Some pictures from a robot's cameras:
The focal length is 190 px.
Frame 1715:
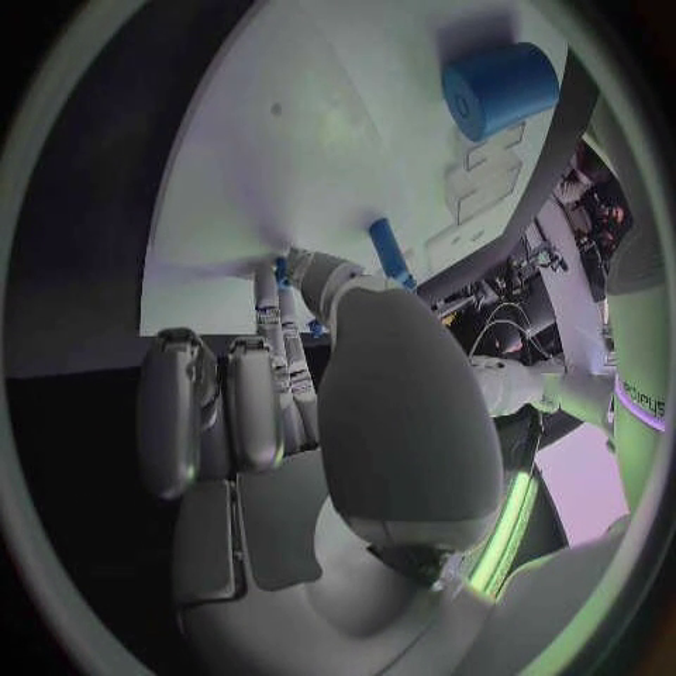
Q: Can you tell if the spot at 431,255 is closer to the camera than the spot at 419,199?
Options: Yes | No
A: No
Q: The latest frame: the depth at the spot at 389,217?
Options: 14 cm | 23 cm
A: 14 cm
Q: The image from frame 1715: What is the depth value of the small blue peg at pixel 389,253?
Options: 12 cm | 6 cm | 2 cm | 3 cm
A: 12 cm
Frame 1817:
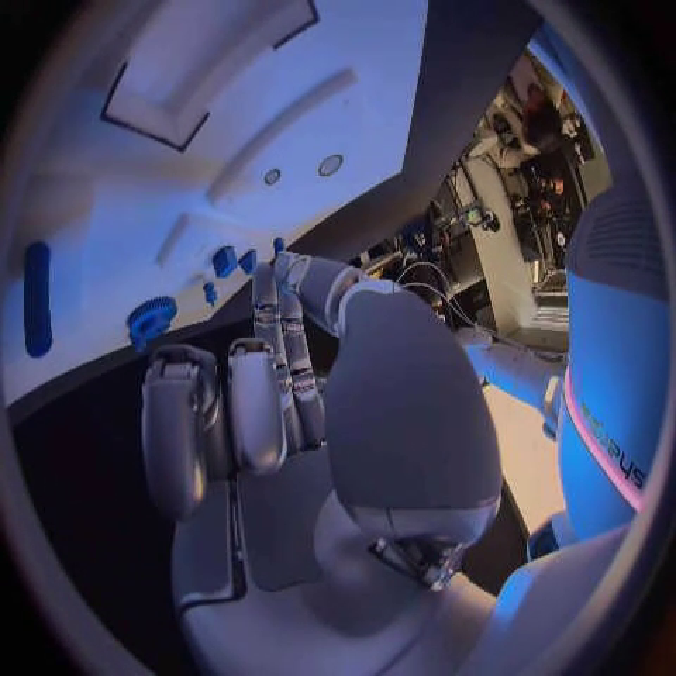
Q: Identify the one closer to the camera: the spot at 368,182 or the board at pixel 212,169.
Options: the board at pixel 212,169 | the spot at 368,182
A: the board at pixel 212,169
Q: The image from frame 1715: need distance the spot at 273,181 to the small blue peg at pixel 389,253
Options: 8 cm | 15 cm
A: 8 cm
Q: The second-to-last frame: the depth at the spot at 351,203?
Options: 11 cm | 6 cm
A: 11 cm
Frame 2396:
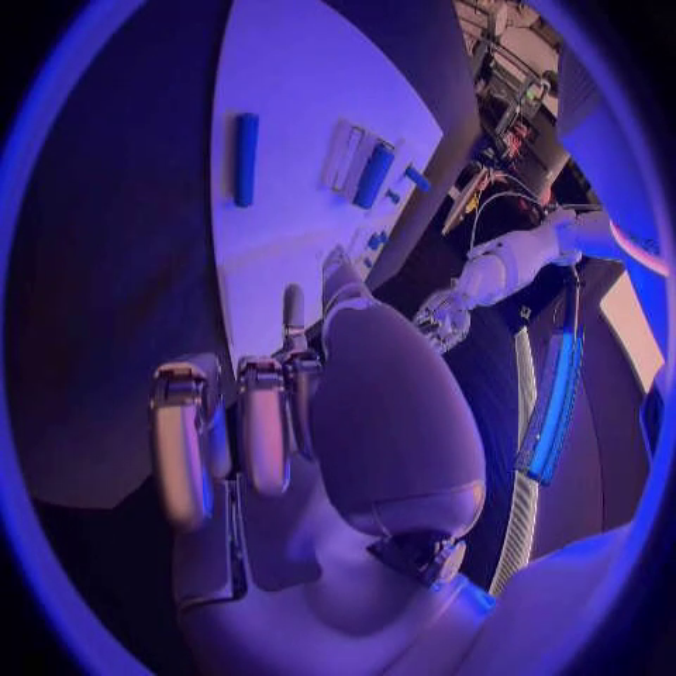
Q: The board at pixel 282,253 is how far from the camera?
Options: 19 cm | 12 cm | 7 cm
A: 19 cm
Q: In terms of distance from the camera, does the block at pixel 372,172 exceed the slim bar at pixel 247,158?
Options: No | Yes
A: Yes
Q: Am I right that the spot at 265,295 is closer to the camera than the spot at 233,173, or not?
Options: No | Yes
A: No
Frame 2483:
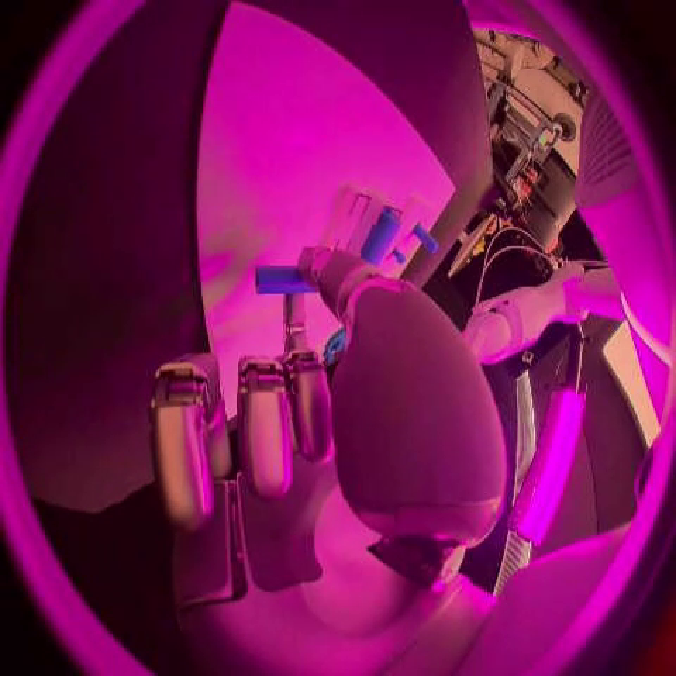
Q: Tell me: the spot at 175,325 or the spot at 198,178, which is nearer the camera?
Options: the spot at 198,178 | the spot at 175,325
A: the spot at 198,178
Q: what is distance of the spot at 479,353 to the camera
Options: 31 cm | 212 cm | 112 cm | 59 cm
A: 31 cm
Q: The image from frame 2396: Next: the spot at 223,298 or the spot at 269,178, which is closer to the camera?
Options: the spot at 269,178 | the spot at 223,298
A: the spot at 269,178
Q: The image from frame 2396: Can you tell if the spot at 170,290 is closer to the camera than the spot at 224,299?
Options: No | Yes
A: Yes
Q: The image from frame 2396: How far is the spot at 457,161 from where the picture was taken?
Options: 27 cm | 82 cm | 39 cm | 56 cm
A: 39 cm
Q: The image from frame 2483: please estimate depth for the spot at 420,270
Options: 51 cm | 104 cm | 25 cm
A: 51 cm
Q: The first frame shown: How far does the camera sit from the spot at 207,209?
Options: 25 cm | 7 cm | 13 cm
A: 7 cm
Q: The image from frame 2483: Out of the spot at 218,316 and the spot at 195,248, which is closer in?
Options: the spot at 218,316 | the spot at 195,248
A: the spot at 195,248
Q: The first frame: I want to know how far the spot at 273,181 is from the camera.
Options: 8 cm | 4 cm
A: 8 cm
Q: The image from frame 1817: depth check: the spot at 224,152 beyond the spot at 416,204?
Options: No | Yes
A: No
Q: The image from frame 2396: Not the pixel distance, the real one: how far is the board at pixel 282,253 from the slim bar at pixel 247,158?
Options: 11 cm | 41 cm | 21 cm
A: 11 cm
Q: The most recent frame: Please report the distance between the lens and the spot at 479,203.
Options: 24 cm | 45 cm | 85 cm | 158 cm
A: 45 cm
